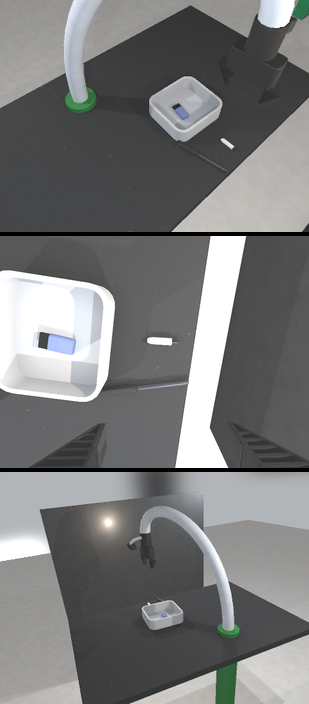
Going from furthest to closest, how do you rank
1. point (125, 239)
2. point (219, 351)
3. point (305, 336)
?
1. point (219, 351)
2. point (305, 336)
3. point (125, 239)

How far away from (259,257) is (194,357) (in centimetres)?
48.6

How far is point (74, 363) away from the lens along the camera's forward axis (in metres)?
0.34

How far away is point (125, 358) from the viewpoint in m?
0.34

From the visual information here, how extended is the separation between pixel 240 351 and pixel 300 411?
14.43 inches

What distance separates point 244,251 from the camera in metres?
0.88

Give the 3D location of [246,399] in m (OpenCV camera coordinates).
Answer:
(0.330, 0.172, 0.741)

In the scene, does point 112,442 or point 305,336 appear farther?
point 305,336

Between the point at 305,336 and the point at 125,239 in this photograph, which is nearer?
the point at 125,239

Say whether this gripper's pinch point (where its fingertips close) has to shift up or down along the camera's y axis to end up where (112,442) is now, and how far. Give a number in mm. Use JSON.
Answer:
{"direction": "down", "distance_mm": 118}

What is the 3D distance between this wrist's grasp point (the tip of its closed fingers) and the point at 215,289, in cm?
90.7

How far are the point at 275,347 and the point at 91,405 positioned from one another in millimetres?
535

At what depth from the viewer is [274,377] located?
23.47 inches

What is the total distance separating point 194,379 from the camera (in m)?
1.03

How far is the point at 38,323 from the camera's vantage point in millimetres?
320

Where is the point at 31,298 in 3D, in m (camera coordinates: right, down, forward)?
(-0.184, -0.080, 0.311)

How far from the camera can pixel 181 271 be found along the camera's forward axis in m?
0.31

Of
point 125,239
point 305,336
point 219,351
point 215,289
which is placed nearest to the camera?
point 125,239

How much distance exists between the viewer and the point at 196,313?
1.063 ft

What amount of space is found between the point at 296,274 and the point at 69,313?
0.57m

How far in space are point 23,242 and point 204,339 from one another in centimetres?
81.3

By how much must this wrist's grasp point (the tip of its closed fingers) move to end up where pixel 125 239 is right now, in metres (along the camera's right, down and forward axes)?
(-0.048, -0.210, 0.175)

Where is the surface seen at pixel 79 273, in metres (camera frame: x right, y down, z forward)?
(-0.112, -0.116, 0.306)

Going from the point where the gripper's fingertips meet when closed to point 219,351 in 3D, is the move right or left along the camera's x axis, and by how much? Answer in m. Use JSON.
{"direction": "right", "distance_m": 0.304}

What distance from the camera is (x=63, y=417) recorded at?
364 millimetres

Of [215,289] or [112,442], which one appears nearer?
[112,442]

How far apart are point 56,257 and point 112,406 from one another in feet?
0.82
